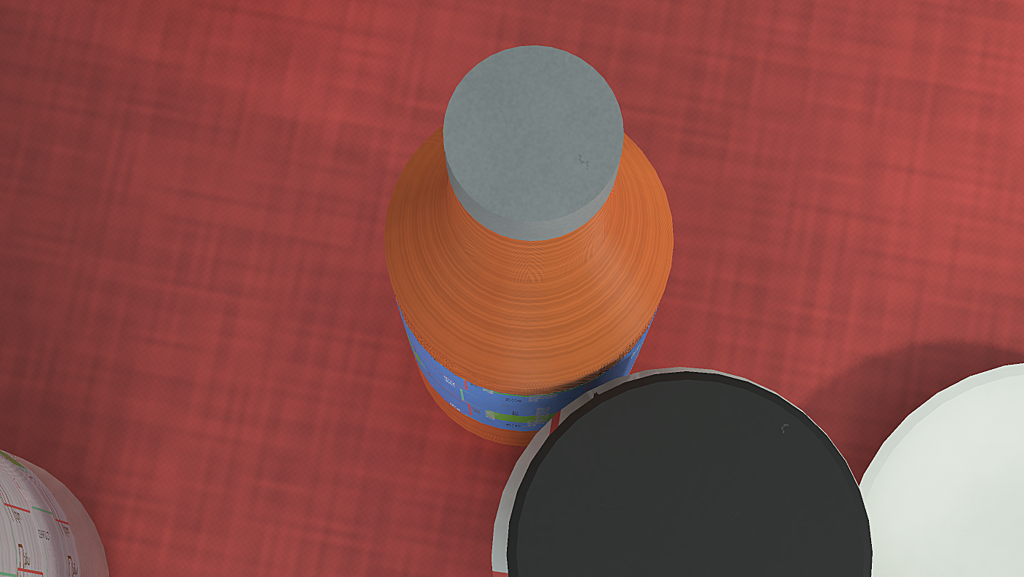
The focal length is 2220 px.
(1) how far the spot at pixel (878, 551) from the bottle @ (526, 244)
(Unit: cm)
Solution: 22.1 cm
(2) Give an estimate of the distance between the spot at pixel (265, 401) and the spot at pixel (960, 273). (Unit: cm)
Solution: 19.0 cm
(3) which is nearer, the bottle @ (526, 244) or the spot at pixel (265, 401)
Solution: The bottle @ (526, 244)
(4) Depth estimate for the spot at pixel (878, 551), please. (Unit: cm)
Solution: 57.4 cm
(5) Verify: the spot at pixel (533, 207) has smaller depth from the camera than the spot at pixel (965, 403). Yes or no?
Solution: Yes
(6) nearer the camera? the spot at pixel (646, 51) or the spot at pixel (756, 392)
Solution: The spot at pixel (756, 392)
